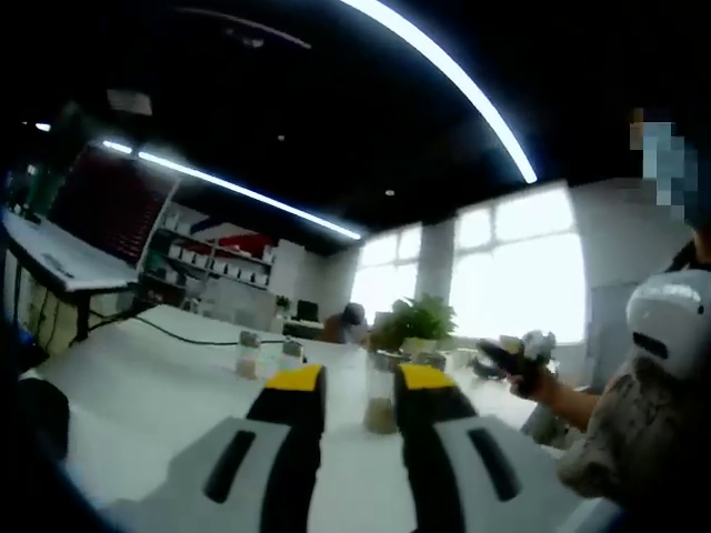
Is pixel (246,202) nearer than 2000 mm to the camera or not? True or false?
False.
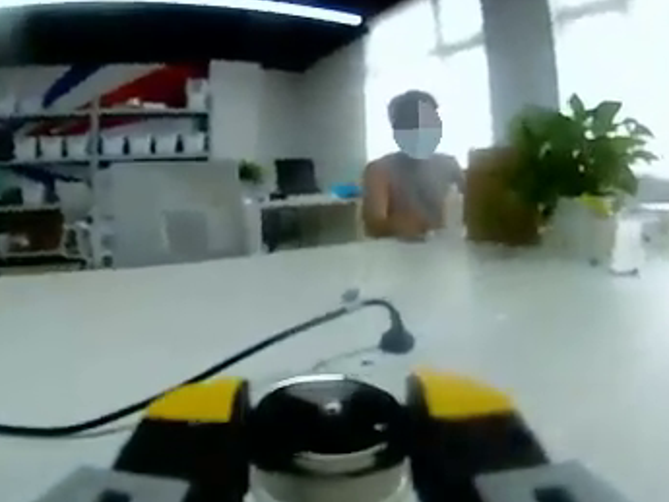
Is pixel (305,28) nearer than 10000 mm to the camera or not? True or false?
True.
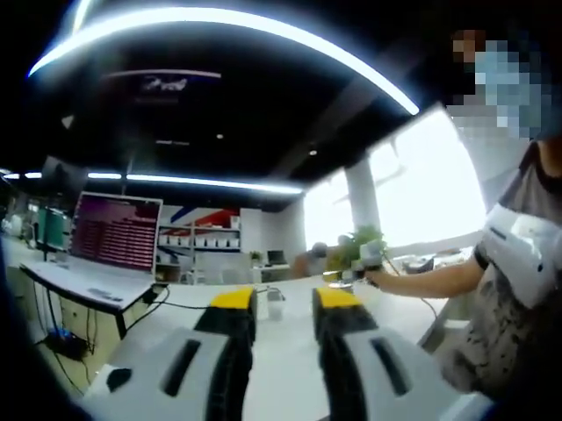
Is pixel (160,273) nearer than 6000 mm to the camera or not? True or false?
True.
